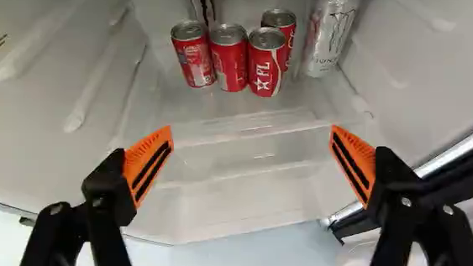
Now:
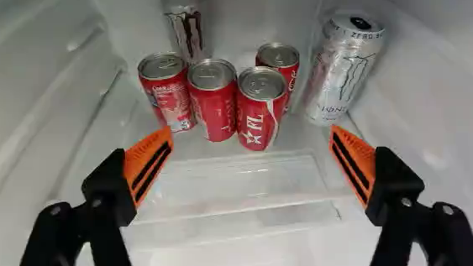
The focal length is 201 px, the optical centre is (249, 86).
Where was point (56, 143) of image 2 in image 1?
[112, 95]
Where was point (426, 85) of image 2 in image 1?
[391, 29]
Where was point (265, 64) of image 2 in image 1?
[269, 25]
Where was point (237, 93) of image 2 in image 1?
[248, 48]
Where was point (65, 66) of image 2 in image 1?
[111, 37]
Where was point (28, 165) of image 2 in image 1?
[99, 108]
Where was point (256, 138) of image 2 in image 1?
[265, 84]
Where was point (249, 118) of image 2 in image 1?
[258, 67]
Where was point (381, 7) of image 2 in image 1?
out of view
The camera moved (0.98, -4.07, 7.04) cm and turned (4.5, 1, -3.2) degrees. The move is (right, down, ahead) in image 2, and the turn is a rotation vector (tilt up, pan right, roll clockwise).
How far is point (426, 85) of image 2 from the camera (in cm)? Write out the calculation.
Same point in image 1: (391, 29)
Lens distortion: small
With the camera's turn undone = (391, 29) rotated by (-4.5, -1, 3.2) degrees = (386, 54)
Parallax in x = 386 - 426 = -40 px
Pixels from centre = 386 - 249 = 137 px
Depth = (focal length × move right - pixels from centre × move ahead) / parallax = (201 × 0.98 - 137 × 7.04) / (-40) = (196.98 - 964.48) / (-40) = -767.5 / (-40) = 19.2 cm
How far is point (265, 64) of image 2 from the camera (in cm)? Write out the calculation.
Same point in image 1: (269, 25)
Lens distortion: small
With the camera's turn undone = (269, 25) rotated by (-4.5, -1, 3.2) degrees = (268, 43)
Parallax in y = 43 - 64 = -21 px
Pixels from centre = 43 - 86 = -43 px
Depth = (focal length × move down - pixels from centre × move ahead) / parallax = (201 × (-4.07) - (-43) × 7.04) / (-21) = (-818.07 - (-302.72)) / (-21) = -515.35 / (-21) = 24.5 cm
